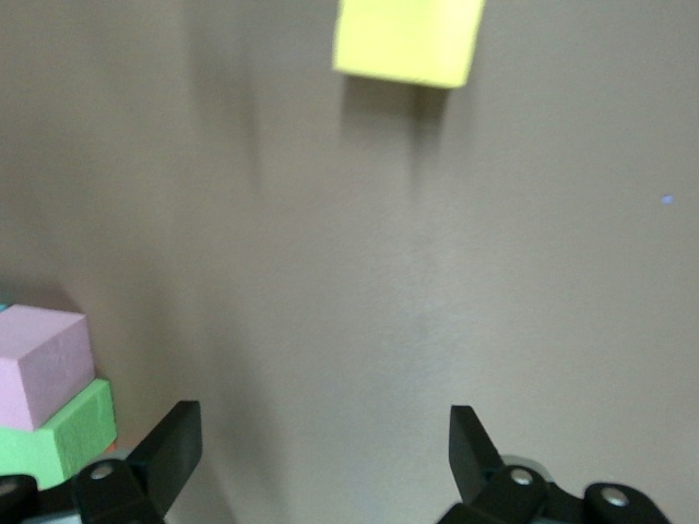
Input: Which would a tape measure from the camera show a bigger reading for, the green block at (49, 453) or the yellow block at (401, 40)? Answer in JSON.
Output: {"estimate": "the green block"}
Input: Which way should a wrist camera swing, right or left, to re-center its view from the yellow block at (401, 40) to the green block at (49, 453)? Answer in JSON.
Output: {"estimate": "left"}
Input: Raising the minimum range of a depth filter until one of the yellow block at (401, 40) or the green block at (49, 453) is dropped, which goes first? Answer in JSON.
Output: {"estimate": "the yellow block"}
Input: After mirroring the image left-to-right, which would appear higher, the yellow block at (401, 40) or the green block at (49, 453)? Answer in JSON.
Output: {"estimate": "the yellow block"}
